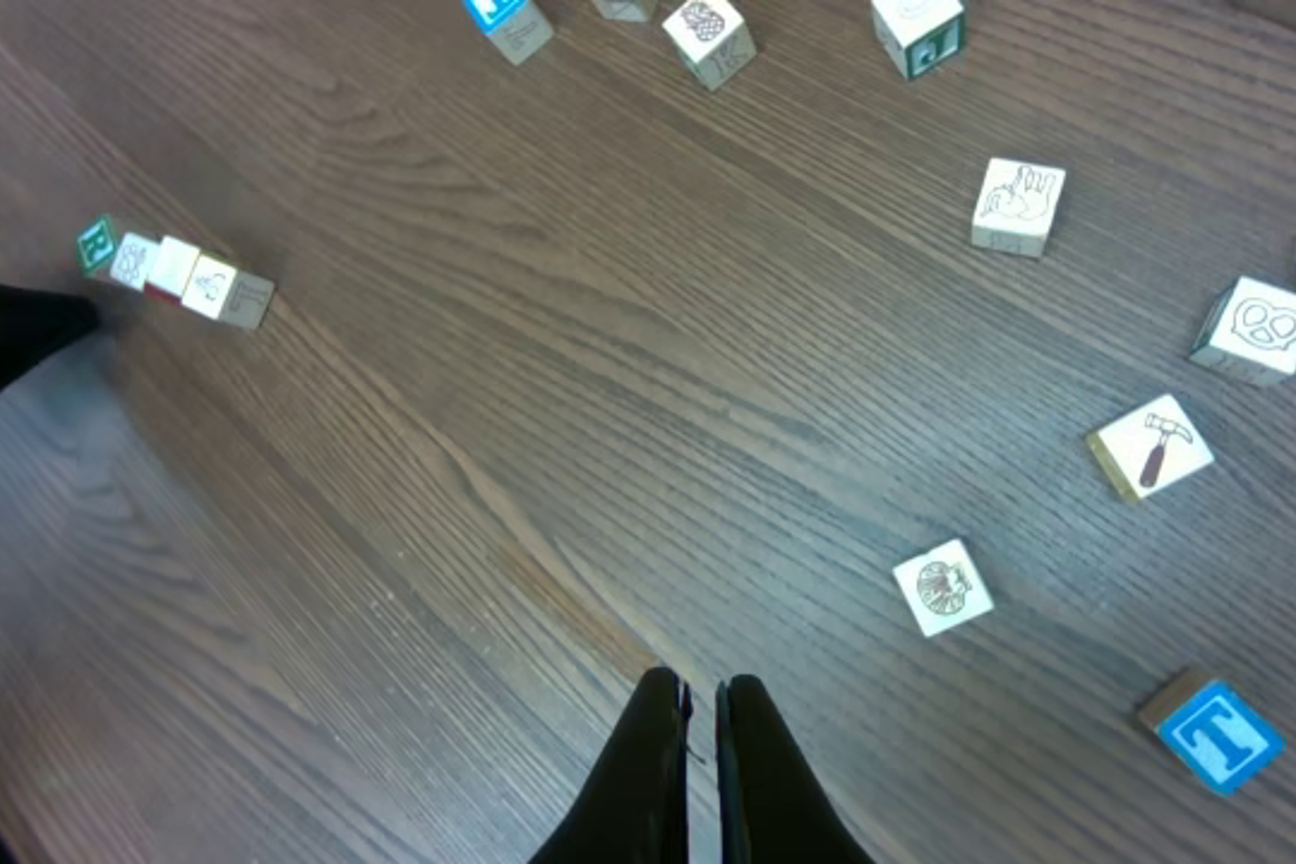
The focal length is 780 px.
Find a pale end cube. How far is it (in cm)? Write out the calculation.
Position in the image: (1021, 190)
Endpoints: (1006, 250), (1028, 164)
Size in the image = sqrt((1028 - 1006)^2 + (250 - 164)^2) = 89 px
Actual size ≈ 3.5 cm
Depth = focal length * actual size / size in the image = 780 * 3.5 / 89 = 30.7 cm
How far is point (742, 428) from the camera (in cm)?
36.7
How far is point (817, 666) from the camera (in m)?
0.343
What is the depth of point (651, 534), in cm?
37.3
